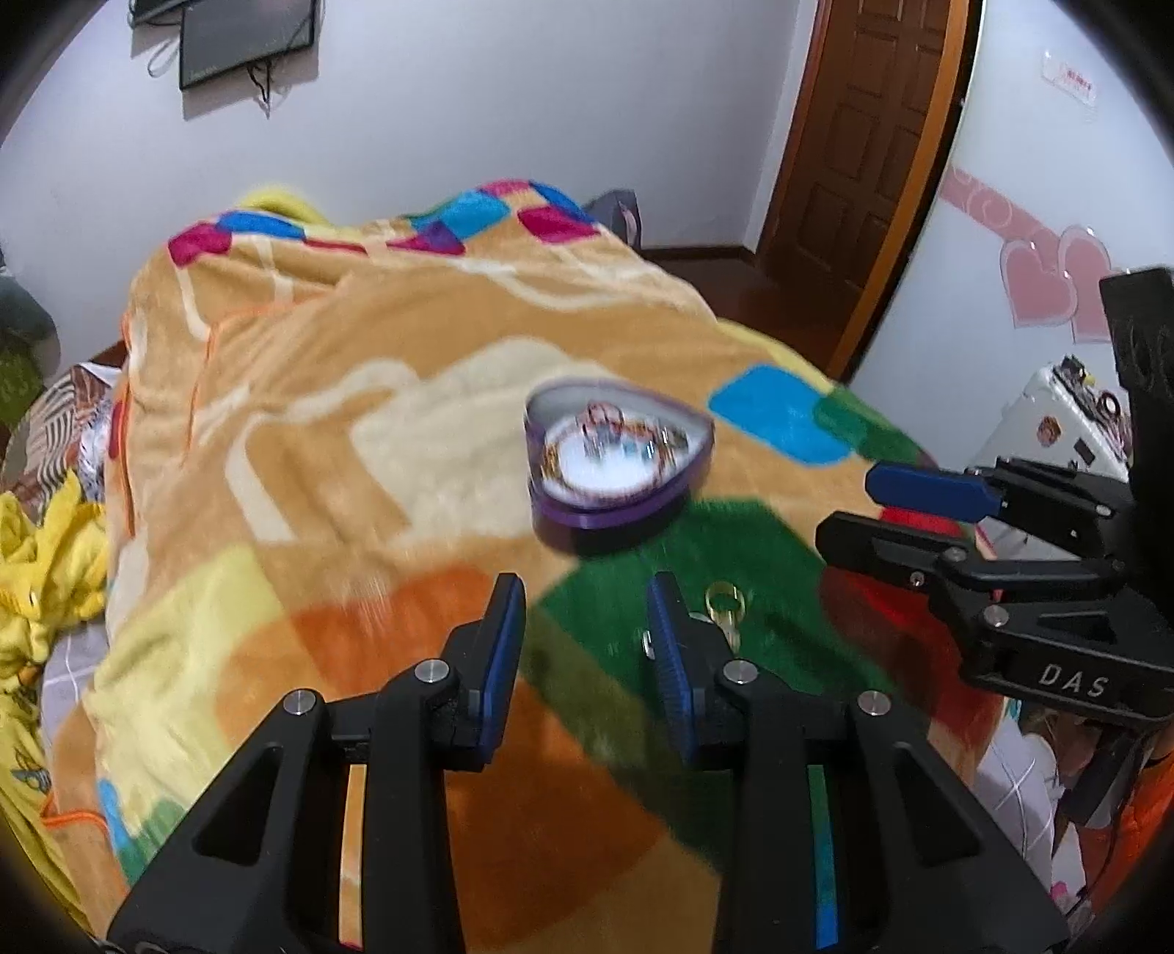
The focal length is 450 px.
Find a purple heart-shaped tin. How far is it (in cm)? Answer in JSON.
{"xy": [588, 513], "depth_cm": 18.9}
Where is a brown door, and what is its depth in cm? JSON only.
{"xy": [866, 167], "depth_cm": 123.8}
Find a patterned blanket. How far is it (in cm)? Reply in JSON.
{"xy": [331, 368], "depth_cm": 26.8}
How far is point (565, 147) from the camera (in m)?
1.264
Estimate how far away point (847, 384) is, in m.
1.183
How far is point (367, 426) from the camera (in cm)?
24.7
